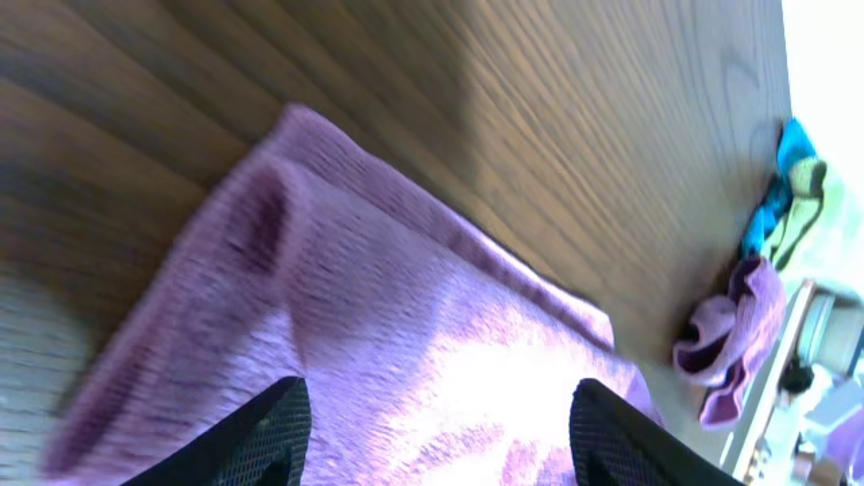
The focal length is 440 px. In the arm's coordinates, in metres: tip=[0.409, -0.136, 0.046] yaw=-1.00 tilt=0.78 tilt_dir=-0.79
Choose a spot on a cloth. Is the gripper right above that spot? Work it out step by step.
Cloth: pixel (331, 282)
Where the gripper would land: (317, 321)
Error right in the image ≈ 0.005 m
Error up in the image ≈ 0.011 m
Image right, in the arm's axes = (cos(yaw), sin(yaw)) = (cos(-1.00), sin(-1.00)) = (0.540, -0.841)
Image up, in the arm's axes = (-sin(yaw), cos(yaw)) = (0.841, 0.540)
Move = error right × image right + error up × image up = 0.005 × (0.540, -0.841) + 0.011 × (0.841, 0.540) = (0.012, 0.002) m
Goal = tip + move = (0.409, -0.136) + (0.012, 0.002) = (0.421, -0.134) m
Distance to move = √(0.012² + 0.002²) = 0.012 m
Lined up (within 0.02 m)? 0.012 < 0.02, so yes
